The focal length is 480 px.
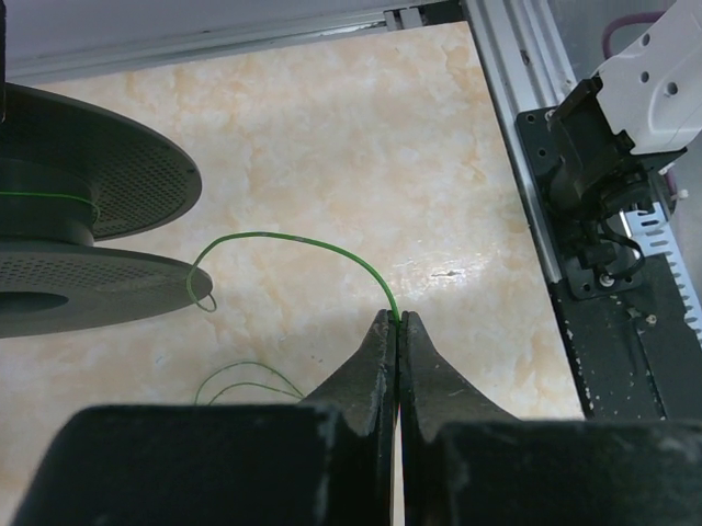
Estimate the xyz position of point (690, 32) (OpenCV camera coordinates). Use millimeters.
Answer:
(186, -127, 240)

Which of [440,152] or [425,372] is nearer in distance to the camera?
[425,372]

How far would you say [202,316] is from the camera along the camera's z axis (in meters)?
0.44

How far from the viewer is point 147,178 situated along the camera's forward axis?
0.27 m

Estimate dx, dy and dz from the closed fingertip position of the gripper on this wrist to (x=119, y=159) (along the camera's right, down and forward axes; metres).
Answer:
(-0.129, -0.071, 0.097)

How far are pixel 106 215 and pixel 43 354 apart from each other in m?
0.23

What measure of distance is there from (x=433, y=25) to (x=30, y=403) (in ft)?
1.80

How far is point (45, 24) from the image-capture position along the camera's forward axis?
0.56m

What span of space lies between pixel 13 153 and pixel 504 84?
1.430ft

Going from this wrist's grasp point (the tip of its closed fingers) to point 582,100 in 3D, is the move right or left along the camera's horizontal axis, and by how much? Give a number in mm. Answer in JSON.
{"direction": "right", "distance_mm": 146}

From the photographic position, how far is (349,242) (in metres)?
0.45

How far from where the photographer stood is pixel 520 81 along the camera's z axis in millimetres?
489

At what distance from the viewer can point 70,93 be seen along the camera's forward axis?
522mm

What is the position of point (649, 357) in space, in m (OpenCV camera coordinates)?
(0.266, 0.085, 0.395)

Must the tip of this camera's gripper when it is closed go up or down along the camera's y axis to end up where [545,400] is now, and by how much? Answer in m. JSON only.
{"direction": "down", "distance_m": 0.101}

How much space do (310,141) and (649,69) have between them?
311 mm

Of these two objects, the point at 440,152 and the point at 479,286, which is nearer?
the point at 479,286

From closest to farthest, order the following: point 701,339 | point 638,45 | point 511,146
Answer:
point 638,45 < point 701,339 < point 511,146

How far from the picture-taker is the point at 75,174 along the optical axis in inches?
9.70

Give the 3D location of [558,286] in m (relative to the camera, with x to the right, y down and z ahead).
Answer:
(0.194, 0.022, 0.424)

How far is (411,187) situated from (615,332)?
0.23 metres

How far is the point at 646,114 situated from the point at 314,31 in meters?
0.39

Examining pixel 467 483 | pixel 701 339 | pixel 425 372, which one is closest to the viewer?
pixel 467 483

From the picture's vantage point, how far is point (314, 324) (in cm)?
43.3

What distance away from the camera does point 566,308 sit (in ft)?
1.37

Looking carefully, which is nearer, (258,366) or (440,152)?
(258,366)

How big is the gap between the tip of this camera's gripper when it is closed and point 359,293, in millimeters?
290
